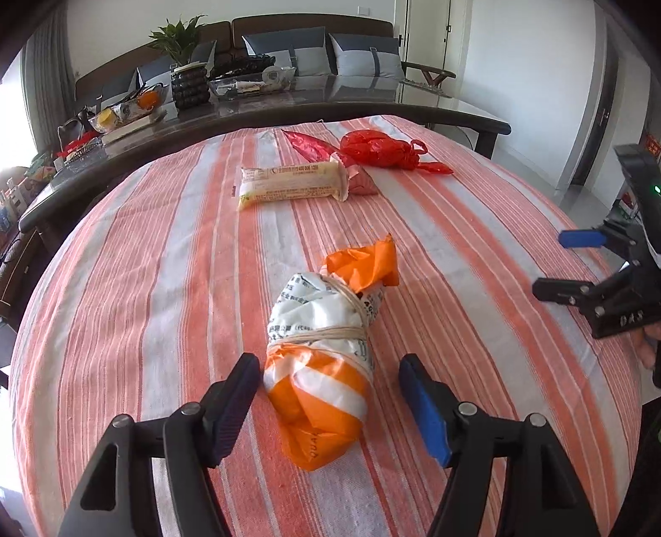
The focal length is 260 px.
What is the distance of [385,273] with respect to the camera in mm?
113

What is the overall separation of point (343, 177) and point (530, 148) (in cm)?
253.1

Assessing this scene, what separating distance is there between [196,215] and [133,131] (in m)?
0.526

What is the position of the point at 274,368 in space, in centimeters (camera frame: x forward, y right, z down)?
(9.2, -2.2, 3.8)

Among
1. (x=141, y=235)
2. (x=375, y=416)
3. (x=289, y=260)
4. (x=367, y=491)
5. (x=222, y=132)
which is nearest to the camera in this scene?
(x=367, y=491)

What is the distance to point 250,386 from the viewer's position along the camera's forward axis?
0.096 metres

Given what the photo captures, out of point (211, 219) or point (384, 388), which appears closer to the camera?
point (384, 388)

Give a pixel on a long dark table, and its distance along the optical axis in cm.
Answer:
(375, 106), 42.8 cm

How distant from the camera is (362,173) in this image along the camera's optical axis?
8.18 inches

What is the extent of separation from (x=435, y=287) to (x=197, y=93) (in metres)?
0.725

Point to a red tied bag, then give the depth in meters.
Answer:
(384, 150), 0.249 meters

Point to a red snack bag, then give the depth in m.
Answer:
[312, 146], 0.236 m

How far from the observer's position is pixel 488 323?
0.135 m

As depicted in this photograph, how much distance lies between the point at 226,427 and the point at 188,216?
0.191 metres

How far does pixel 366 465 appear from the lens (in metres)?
0.085

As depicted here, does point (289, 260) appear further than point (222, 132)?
No

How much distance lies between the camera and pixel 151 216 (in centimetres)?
20.6

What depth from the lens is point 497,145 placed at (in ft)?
6.522

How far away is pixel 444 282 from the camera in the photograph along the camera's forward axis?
15.6 cm

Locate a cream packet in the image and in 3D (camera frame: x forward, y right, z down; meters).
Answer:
[291, 186], at (0.198, -0.031, -0.066)

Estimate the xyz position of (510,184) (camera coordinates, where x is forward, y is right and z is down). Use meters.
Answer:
(0.266, 0.236, -0.116)
